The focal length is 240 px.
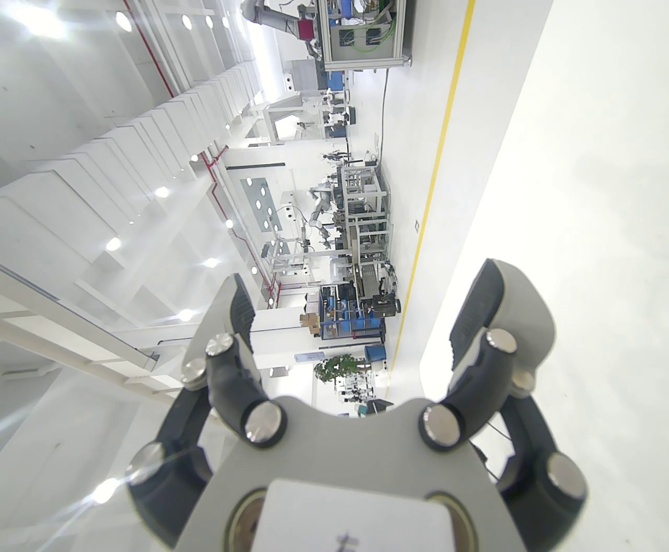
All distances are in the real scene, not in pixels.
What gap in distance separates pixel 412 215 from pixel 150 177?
427.4 centimetres

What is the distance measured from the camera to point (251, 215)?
22.152 ft

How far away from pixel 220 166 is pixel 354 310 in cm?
491.0

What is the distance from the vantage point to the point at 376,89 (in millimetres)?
4100

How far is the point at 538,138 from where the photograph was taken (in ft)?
0.845

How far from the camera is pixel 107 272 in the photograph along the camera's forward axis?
3675mm

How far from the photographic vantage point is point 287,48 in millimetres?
5377

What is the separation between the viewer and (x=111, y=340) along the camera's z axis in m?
3.696

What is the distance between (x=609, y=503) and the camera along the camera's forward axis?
0.684 ft

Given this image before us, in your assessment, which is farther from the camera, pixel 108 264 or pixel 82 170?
pixel 108 264

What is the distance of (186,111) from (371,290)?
177.93 inches

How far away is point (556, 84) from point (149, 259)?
5.244m

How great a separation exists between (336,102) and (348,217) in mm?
3776

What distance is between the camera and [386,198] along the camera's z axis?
4238 millimetres

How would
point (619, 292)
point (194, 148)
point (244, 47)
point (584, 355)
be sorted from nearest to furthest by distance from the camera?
point (619, 292) < point (584, 355) < point (194, 148) < point (244, 47)

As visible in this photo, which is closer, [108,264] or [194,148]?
[108,264]

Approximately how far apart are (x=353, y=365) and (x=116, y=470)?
14.916 feet

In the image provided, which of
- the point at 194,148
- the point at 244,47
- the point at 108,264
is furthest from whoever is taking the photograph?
the point at 244,47

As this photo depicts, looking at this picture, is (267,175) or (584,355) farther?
(267,175)

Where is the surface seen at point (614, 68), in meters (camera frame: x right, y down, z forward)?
(0.204, -0.148, 0.180)

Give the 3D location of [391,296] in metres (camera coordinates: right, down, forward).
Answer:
(0.684, 0.710, 4.312)

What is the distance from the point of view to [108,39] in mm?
3215

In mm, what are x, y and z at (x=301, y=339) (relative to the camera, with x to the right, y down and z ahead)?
(-1324, 2039, 5823)
